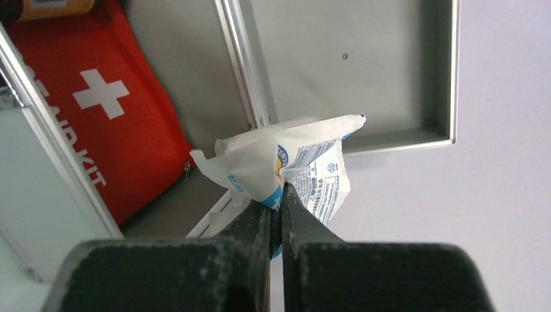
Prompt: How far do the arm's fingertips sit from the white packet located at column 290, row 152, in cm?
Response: 3.5cm

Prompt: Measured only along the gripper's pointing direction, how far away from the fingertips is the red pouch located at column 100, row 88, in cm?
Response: 8.0cm

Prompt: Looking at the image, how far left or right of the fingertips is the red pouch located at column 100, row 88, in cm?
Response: 12.5cm left

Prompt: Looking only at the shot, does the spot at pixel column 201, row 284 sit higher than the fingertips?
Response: no

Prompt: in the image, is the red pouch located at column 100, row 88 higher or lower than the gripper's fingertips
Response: higher

